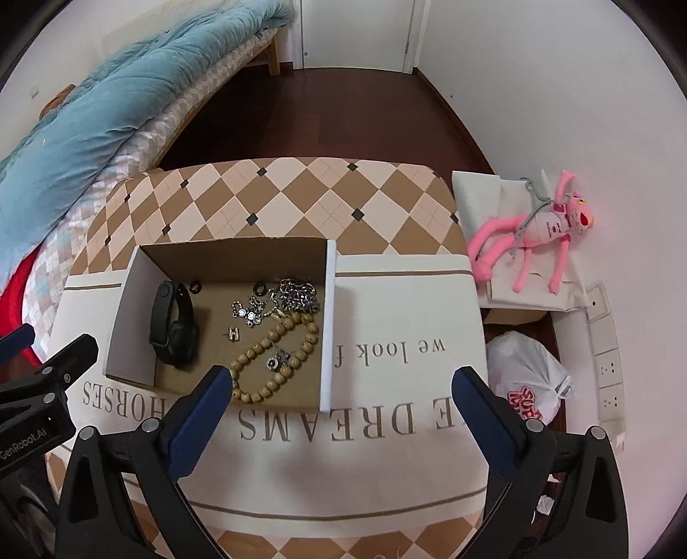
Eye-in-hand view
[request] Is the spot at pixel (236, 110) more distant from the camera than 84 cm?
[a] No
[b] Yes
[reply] b
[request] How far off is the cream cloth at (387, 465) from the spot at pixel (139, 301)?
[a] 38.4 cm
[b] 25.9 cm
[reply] b
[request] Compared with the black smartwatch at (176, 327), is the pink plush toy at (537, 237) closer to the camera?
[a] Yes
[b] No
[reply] b
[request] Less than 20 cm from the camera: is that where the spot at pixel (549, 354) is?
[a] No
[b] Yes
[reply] a
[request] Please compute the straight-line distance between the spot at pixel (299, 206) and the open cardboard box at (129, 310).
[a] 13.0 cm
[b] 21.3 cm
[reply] b
